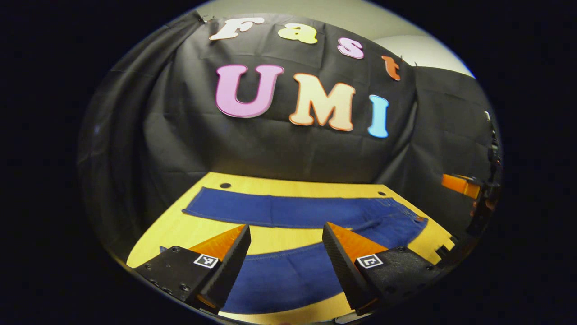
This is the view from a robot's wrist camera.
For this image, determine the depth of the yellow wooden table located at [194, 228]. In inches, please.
12.1 inches
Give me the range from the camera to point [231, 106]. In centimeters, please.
50.2 centimeters
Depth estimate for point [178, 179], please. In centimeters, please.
56.5 centimeters
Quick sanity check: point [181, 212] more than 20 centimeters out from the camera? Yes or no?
Yes
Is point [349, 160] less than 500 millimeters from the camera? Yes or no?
No
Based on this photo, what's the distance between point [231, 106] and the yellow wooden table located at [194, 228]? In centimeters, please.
51.0 centimeters
